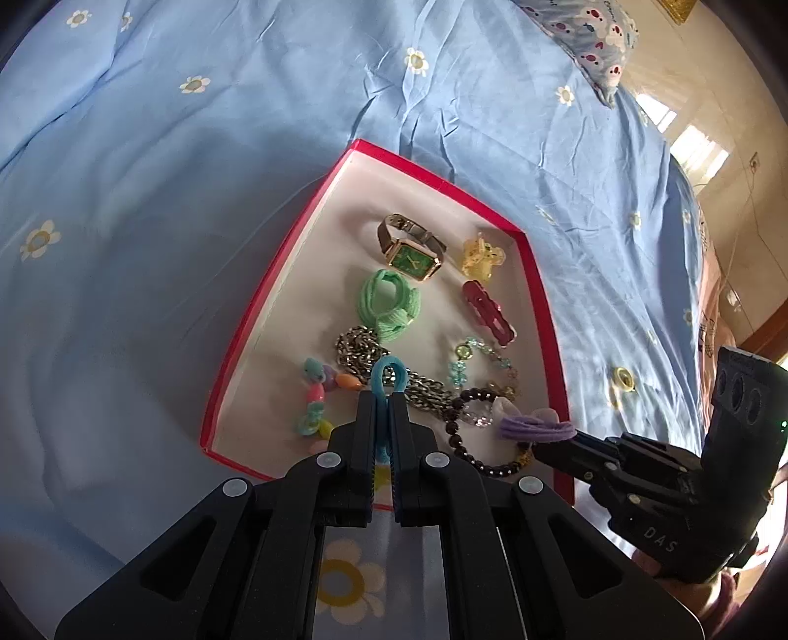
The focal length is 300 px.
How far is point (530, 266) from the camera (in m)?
0.28
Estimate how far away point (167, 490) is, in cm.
9.6
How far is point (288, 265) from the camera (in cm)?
17.4
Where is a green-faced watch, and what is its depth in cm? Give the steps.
Pixel: (419, 256)
Opposite edges: (378, 230), (441, 265)
Apparent size = sqrt((441 - 378)^2 + (265 - 230)^2) = 72 px
True size: about 5.3 cm
Distance = focal length * true size / apparent size = 300 * 5.3 / 72 = 22.1 cm
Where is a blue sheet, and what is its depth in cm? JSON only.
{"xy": [165, 143], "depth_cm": 20.6}
